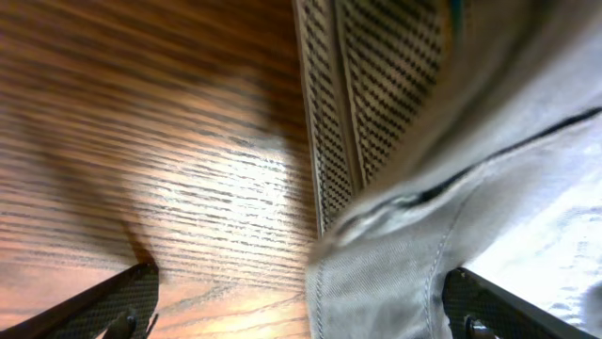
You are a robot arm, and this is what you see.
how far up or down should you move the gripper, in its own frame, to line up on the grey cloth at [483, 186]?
Up by 1.0 in
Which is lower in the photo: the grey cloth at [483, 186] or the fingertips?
The fingertips
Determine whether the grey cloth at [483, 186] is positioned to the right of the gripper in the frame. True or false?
True
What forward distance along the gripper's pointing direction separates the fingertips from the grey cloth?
Around 0.4 in
